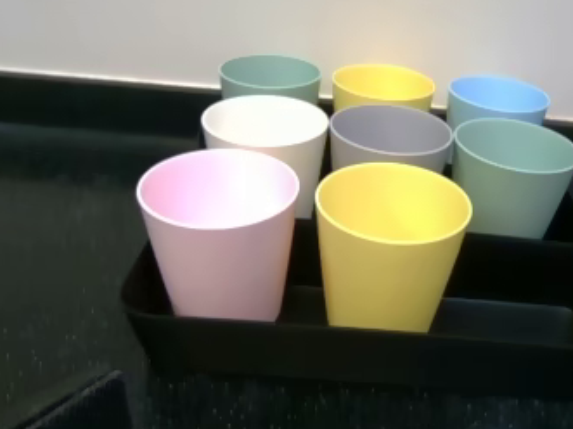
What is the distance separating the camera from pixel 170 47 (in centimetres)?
48.1

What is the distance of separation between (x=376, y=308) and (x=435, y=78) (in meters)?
0.267

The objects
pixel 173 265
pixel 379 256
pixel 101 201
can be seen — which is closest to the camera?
pixel 379 256

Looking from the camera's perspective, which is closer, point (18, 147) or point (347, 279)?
point (347, 279)

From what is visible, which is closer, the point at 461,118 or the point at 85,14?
the point at 461,118

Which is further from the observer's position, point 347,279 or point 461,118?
point 461,118

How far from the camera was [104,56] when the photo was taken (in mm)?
493

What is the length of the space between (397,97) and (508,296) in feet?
0.599

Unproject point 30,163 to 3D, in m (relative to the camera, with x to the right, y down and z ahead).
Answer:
(-0.199, -0.039, 0.475)

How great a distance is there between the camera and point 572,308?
315 millimetres

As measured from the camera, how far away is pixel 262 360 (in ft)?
0.901

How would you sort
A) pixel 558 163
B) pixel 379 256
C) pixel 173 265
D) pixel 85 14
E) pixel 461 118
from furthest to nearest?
pixel 85 14
pixel 461 118
pixel 558 163
pixel 173 265
pixel 379 256

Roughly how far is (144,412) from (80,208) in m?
0.194

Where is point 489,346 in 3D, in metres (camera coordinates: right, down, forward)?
(0.092, 0.060, 0.243)

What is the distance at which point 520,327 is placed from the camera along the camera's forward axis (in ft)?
1.020

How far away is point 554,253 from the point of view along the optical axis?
30.1 centimetres

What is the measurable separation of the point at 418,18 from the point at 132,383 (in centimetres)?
33.6

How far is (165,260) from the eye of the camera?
0.871 ft

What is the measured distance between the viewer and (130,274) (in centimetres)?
28.2

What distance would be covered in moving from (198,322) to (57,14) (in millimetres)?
335

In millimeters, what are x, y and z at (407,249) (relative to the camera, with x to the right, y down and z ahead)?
(52, 15, 236)

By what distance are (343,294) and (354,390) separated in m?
0.052

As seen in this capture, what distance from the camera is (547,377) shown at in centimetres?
25.1
